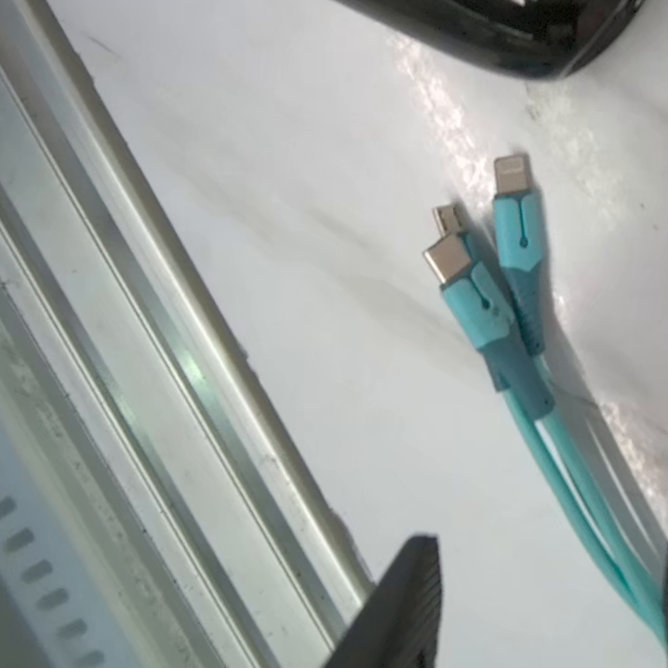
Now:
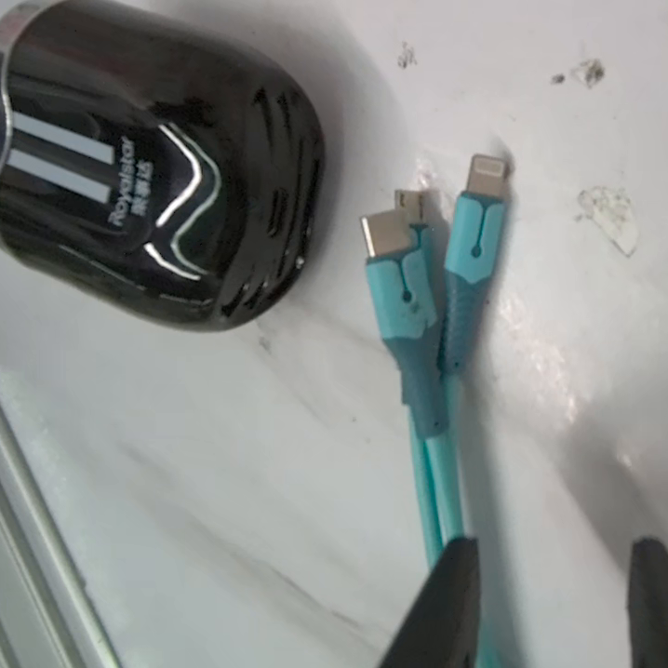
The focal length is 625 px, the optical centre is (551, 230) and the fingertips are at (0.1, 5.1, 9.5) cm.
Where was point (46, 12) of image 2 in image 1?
out of view
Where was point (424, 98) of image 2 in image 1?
out of view
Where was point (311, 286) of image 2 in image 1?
[614, 51]
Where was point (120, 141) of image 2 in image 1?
out of view
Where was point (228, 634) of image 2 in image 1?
[437, 416]
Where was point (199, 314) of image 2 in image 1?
[549, 58]
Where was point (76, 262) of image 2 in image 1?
out of view
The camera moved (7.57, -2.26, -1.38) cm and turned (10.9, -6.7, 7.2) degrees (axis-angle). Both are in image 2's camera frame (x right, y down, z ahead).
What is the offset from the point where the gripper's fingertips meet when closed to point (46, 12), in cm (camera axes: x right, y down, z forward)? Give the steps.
Match in image 1: out of view, so can't triangulate
Estimated depth ≈ 12.1 cm
Right of the camera ≈ -9.8 cm
Down from the camera ≈ -3.9 cm
Offset = (right, down, depth) - fingertips = (-9.8, -3.9, 12.1) - (0.1, 5.1, 9.5) = (-9.9, -9.0, 2.6) cm
Between the fingers? no
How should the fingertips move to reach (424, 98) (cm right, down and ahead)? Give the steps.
Match in image 1: out of view, so can't triangulate
Estimated depth ≈ 12.3 cm
Right of the camera ≈ -2.5 cm
Down from the camera ≈ -2.4 cm
Offset = (right, down, depth) - fingertips = (-2.5, -2.4, 12.3) - (0.1, 5.1, 9.5) = (-2.6, -7.5, 2.8) cm
Between the fingers? no
